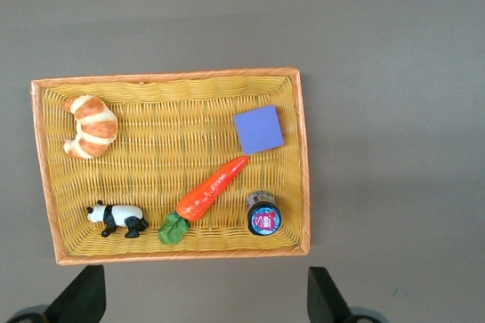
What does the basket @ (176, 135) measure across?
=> It measures about 27.6 cm.
